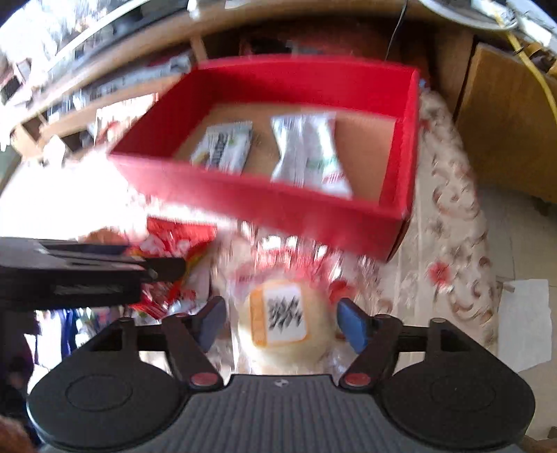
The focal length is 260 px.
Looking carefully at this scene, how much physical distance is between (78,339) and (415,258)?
1.037 ft

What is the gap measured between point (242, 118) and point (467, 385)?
0.333m

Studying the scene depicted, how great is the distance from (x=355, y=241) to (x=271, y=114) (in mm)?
206

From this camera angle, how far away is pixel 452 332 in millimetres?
70

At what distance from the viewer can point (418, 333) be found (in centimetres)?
7.9

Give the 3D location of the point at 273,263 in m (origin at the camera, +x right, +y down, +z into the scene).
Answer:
(-0.006, 0.017, 0.206)

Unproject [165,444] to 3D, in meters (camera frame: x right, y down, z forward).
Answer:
(-0.021, 0.038, 0.034)

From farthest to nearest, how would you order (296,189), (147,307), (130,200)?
(130,200) > (147,307) > (296,189)

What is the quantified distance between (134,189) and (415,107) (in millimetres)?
312

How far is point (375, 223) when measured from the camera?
0.141 meters

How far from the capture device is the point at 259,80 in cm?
27.7

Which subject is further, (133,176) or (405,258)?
(133,176)

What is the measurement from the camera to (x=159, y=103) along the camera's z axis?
0.258m

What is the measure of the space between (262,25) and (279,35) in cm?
3.8

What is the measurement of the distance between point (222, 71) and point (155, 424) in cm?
35.8

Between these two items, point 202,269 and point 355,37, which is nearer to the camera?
point 202,269

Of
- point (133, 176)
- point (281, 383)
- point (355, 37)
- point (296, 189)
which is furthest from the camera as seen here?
point (355, 37)

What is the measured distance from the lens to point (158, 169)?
0.192 m

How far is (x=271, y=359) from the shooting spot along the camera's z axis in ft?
0.402

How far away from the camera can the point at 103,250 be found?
181mm

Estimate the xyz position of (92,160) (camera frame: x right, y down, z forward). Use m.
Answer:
(-0.326, -0.140, 0.347)

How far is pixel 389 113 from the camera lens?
0.811ft

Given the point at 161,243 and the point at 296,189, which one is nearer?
the point at 296,189
